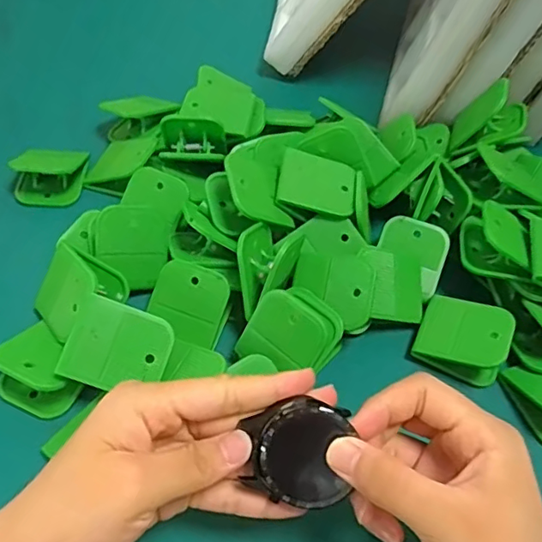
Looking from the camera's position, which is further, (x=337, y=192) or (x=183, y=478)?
(x=337, y=192)

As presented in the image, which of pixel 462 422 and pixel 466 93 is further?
pixel 466 93

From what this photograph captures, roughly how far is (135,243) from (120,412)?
6.32 inches

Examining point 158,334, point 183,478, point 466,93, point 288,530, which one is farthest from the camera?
point 466,93

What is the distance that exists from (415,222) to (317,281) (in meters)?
0.09

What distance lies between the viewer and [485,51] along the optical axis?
0.42 metres

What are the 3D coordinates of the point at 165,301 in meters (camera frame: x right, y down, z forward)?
(-0.066, 0.019, 0.348)

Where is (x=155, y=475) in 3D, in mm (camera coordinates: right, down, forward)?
(-45, 79, 215)

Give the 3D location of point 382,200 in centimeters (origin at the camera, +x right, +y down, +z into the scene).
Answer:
(8.0, -5.1, 40.0)

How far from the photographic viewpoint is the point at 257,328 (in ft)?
1.08

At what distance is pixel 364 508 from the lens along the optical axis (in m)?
0.23

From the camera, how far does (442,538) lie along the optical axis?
0.683 ft

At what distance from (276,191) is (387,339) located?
122 mm

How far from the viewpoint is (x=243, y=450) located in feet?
0.79

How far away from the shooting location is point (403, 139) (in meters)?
0.43

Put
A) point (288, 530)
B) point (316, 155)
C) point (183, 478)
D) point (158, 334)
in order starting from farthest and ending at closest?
point (316, 155)
point (158, 334)
point (288, 530)
point (183, 478)

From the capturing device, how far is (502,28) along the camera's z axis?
0.40 metres

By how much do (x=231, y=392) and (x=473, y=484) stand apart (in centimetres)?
10.5

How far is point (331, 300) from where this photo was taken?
1.151ft

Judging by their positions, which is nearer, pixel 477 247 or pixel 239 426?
pixel 239 426

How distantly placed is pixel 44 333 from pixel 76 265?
0.152ft

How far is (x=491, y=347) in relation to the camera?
13.33 inches

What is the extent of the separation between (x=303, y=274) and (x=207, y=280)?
0.206ft
